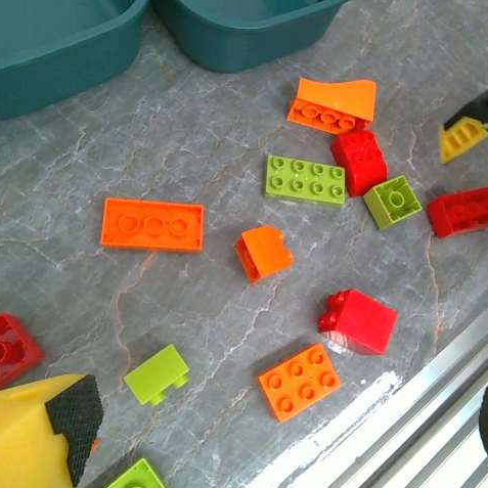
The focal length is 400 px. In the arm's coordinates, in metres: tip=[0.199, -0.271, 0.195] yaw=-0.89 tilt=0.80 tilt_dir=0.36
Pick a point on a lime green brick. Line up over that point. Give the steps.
Lime green brick: at (292, 178)
Where the gripper would land: (207, 378)
Error right in the image ≈ 0.056 m
Error up in the image ≈ 0.146 m
Image right, in the arm's axes = (cos(yaw), sin(yaw)) = (cos(-0.89), sin(-0.89)) = (0.629, -0.777)
Image up, in the arm's axes = (-sin(yaw), cos(yaw)) = (0.777, 0.629)
Move = error right * image right + error up * image up = 0.056 * (0.629, -0.777) + 0.146 * (0.777, 0.629) = (0.149, 0.048) m
Goal = tip + move = (0.199, -0.271) + (0.149, 0.048) = (0.348, -0.223) m
Length of the move = sqrt(0.149^2 + 0.048^2) = 0.157 m
Already lined up (within 0.02 m)? 0.157 >= 0.02, so no
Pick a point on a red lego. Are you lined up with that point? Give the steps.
Red lego: at (359, 323)
Where the gripper would land: (207, 378)
Error right in the image ≈ 0.095 m
Error up in the image ≈ 0.035 m
Image right, in the arm's axes = (cos(yaw), sin(yaw)) = (cos(-0.89), sin(-0.89)) = (0.629, -0.777)
Image up, in the arm's axes = (-sin(yaw), cos(yaw)) = (0.777, 0.629)
Move = error right * image right + error up * image up = 0.095 * (0.629, -0.777) + 0.035 * (0.777, 0.629) = (0.087, -0.052) m
Goal = tip + move = (0.199, -0.271) + (0.087, -0.052) = (0.286, -0.323) m
Length of the move = sqrt(0.087^2 + (-0.052)^2) = 0.101 m
Lined up (within 0.02 m)? 0.101 >= 0.02, so no
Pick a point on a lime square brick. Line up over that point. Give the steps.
Lime square brick: at (391, 201)
Where the gripper would land: (207, 378)
Error right in the image ≈ 0.139 m
Error up in the image ≈ 0.135 m
Image right, in the arm's axes = (cos(yaw), sin(yaw)) = (cos(-0.89), sin(-0.89)) = (0.629, -0.777)
Image up, in the arm's axes = (-sin(yaw), cos(yaw)) = (0.777, 0.629)
Move = error right * image right + error up * image up = 0.139 * (0.629, -0.777) + 0.135 * (0.777, 0.629) = (0.192, -0.023) m
Goal = tip + move = (0.199, -0.271) + (0.192, -0.023) = (0.391, -0.294) m
Length of the move = sqrt(0.192^2 + (-0.023)^2) = 0.193 m
Already lined up (within 0.02 m)? 0.193 >= 0.02, so no
